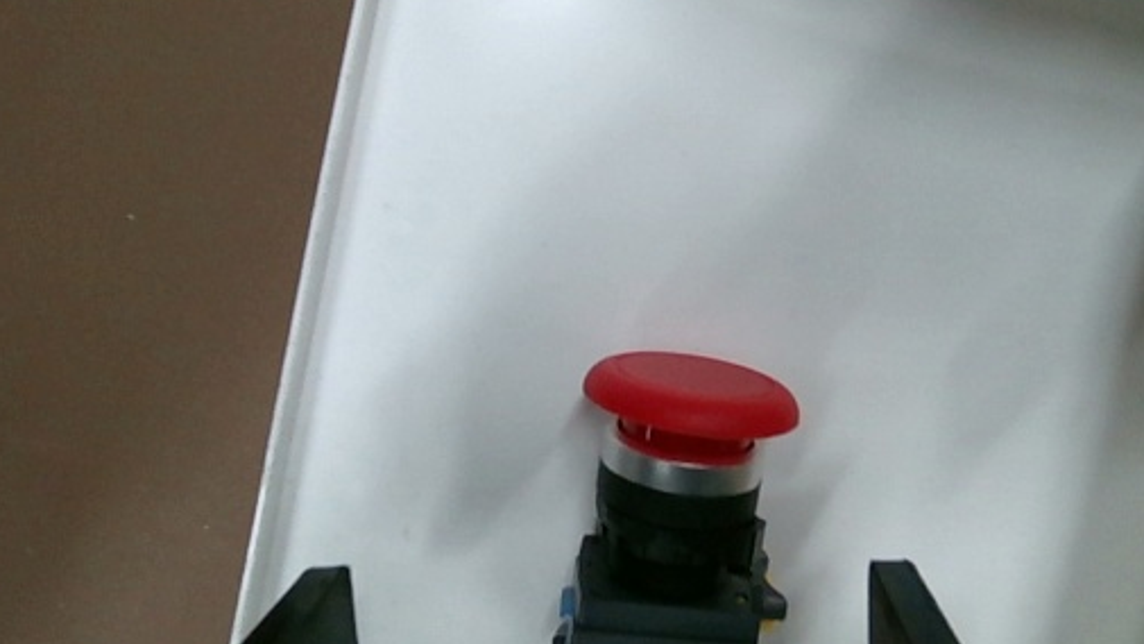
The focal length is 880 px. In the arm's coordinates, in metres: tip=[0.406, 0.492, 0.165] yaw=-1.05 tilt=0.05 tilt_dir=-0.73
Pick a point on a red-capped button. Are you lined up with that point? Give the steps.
Red-capped button: at (676, 556)
Spot straight below the gripper: (611, 579)
Offset right in the image ≈ 0.011 m
Offset up in the image ≈ 0.012 m
Image right, in the arm's axes = (cos(yaw), sin(yaw)) = (cos(-1.05), sin(-1.05)) = (0.498, -0.867)
Image up, in the arm's axes = (-sin(yaw), cos(yaw)) = (0.867, 0.498)
Move = offset right × image right + offset up × image up = 0.011 × (0.498, -0.867) + 0.012 × (0.867, 0.498) = (0.016, -0.004) m
Target = tip + move = (0.406, 0.492) + (0.016, -0.004) = (0.422, 0.488) m
Length of the move = √(0.016² + (-0.004)²) = 0.016 m
Lined up (within 0.02 m)? 0.016 < 0.02, so yes
